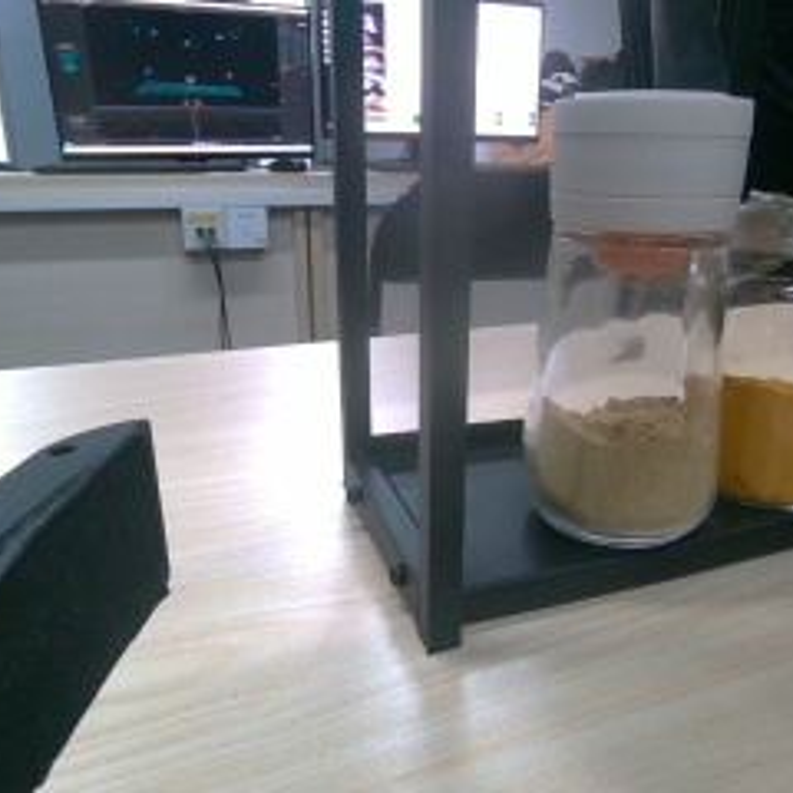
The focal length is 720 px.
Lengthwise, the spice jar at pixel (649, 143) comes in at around 0.15 metres.
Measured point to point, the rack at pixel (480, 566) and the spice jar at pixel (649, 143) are 0.15 metres apart.
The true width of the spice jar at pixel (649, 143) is 0.06 metres.
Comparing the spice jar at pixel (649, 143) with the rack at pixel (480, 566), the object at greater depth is the rack.
